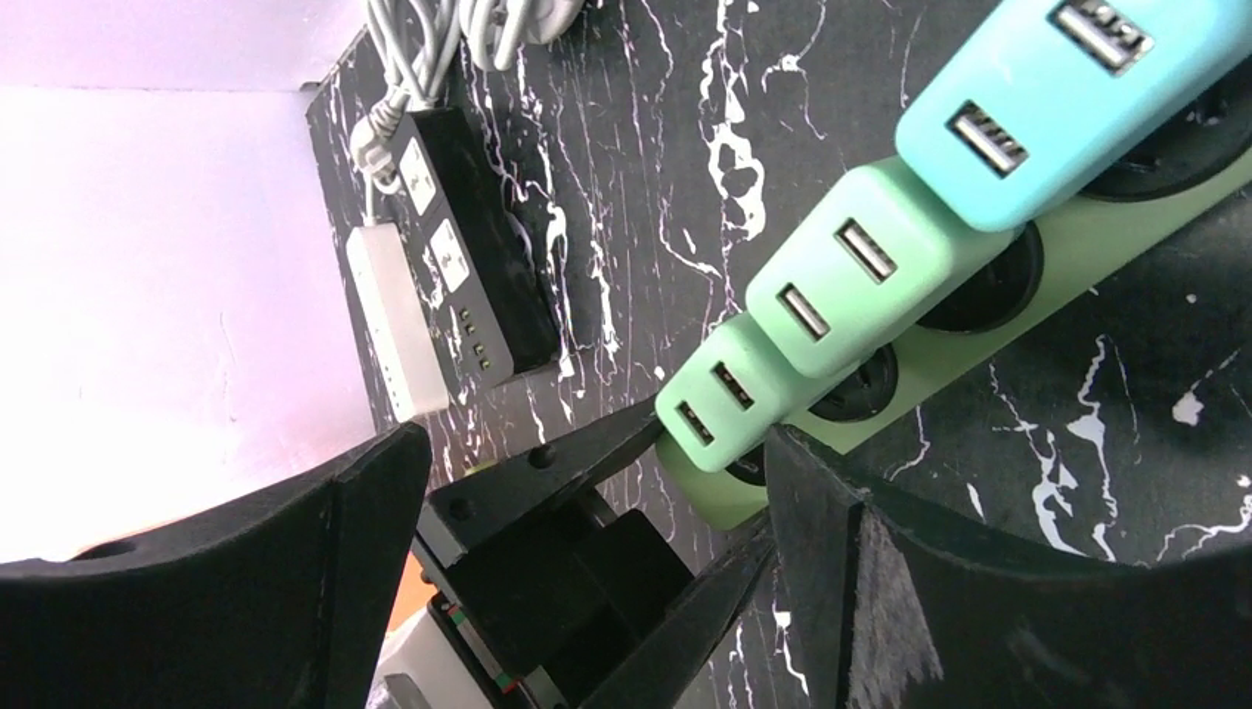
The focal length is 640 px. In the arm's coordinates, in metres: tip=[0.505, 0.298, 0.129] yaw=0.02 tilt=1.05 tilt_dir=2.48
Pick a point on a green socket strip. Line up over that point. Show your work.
Green socket strip: pixel (1097, 232)
Spot straight below the gripper: (862, 354)
Offset right in the picture ≈ 0.062 m
Offset up in the picture ≈ 0.046 m
Picture right, in the arm's axes = (cos(yaw), sin(yaw)) = (cos(0.02), sin(0.02)) = (1.000, 0.020)
Picture up, in the arm's axes = (-sin(yaw), cos(yaw)) = (-0.020, 1.000)
Move = offset right × picture right + offset up × picture up = 0.062 × (1.000, 0.020) + 0.046 × (-0.020, 1.000) = (0.061, 0.047) m
Target = tip + move = (0.505, 0.298) + (0.061, 0.047) = (0.566, 0.345) m
Distance to move = √(0.061² + 0.047²) = 0.077 m
Lined up before moving (within 0.02 m)? 0.077 ≥ 0.02, so no
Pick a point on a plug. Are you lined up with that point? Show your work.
Plug: pixel (880, 251)
Spot straight below the gripper: (862, 354)
Offset right in the picture ≈ 0.050 m
Offset up in the picture ≈ 0.046 m
Picture right, in the arm's axes = (cos(yaw), sin(yaw)) = (cos(0.02), sin(0.02)) = (1.000, 0.020)
Picture up, in the arm's axes = (-sin(yaw), cos(yaw)) = (-0.020, 1.000)
Move = offset right × picture right + offset up × picture up = 0.050 × (1.000, 0.020) + 0.046 × (-0.020, 1.000) = (0.049, 0.047) m
Target = tip + move = (0.505, 0.298) + (0.049, 0.047) = (0.554, 0.345) m
Distance to move = √(0.049² + 0.047²) = 0.068 m
Lined up (within 0.02 m)? 0.068 ≥ 0.02, so no
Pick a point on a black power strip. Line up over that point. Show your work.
Black power strip: pixel (489, 316)
Spot straight below the gripper: (862, 354)
Offset right in the picture ≈ -0.198 m
Offset up in the picture ≈ -0.018 m, after correcting for the viewing angle (in raw pixels, the point is above the landing spot)
Picture right, in the arm's axes = (cos(yaw), sin(yaw)) = (cos(0.02), sin(0.02)) = (1.000, 0.020)
Picture up, in the arm's axes = (-sin(yaw), cos(yaw)) = (-0.020, 1.000)
Move = offset right × picture right + offset up × picture up = -0.198 × (1.000, 0.020) + (-0.018) × (-0.020, 1.000) = (-0.198, -0.022) m
Target = tip + move = (0.505, 0.298) + (-0.198, -0.022) = (0.307, 0.276) m
Distance to move = √((-0.198)² + (-0.022)²) = 0.199 m
Lined up before moving (within 0.02 m)? 0.199 ≥ 0.02, so no
